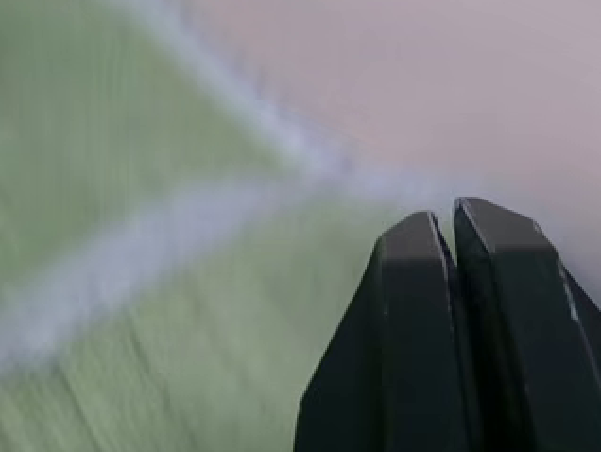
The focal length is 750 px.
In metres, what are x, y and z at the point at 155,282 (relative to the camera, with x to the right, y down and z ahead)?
(-0.023, 0.009, 0.124)

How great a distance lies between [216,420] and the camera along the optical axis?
0.352ft

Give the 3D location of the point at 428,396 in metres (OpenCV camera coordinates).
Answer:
(0.010, 0.014, 0.061)

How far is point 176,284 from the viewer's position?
0.405ft

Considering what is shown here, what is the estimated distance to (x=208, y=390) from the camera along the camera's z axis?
110 millimetres

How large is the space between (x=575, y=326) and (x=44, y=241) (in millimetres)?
96

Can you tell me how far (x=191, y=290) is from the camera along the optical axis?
0.123 metres

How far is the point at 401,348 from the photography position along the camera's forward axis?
65 mm

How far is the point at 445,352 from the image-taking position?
2.54 inches

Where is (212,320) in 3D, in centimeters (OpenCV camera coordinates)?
(-1.3, 1.5, 11.9)

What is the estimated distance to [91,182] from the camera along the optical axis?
149 millimetres

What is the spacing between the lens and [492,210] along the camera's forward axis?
0.089 m

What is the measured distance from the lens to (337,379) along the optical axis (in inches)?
2.62
